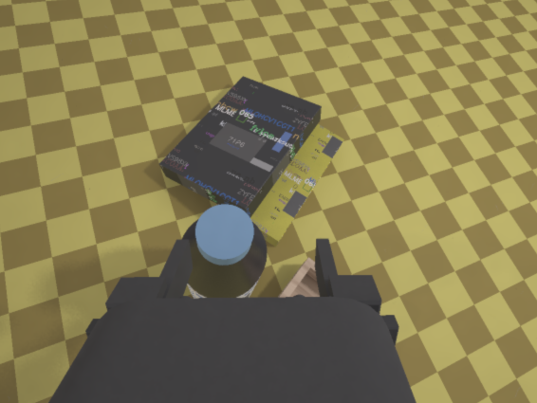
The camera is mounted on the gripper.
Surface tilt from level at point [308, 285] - 0 degrees
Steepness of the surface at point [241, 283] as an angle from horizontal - 62 degrees
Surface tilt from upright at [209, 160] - 77 degrees
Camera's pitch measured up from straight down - 25 degrees
